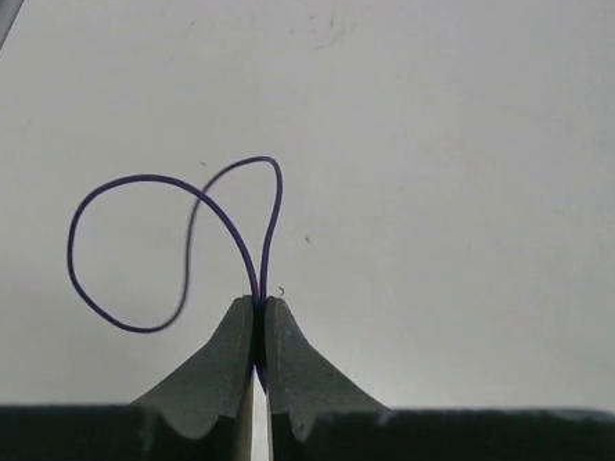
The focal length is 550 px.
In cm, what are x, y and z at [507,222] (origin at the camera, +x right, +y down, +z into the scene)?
(17.0, -0.6, 48.2)

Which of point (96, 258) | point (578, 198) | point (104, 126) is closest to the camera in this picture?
point (96, 258)

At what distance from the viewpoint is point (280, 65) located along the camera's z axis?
490 millimetres

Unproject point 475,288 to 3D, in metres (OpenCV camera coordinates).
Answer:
(0.137, 0.050, 0.460)

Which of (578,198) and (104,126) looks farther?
(578,198)

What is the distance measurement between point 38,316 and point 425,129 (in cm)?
36.6

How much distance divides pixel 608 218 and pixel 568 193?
0.042 metres

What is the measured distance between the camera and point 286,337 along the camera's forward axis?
108 mm

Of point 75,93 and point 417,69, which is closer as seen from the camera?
point 75,93

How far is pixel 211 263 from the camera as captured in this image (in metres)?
0.428

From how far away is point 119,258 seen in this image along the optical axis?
16.47 inches

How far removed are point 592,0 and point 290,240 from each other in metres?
0.405

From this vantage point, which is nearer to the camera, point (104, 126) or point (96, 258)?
point (96, 258)

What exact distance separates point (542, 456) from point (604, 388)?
1.626 feet

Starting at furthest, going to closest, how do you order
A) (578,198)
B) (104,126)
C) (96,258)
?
1. (578,198)
2. (104,126)
3. (96,258)

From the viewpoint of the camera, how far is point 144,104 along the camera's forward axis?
45.9 centimetres

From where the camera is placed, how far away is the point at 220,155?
0.456 meters

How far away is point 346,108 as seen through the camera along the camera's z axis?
488 mm

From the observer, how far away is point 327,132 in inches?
18.83

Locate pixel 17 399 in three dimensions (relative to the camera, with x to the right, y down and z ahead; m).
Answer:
(-0.221, 0.128, 0.378)

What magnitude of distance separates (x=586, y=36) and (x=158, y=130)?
1.406 ft

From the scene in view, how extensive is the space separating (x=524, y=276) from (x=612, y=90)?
0.709 ft

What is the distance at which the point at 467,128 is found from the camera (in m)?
0.502
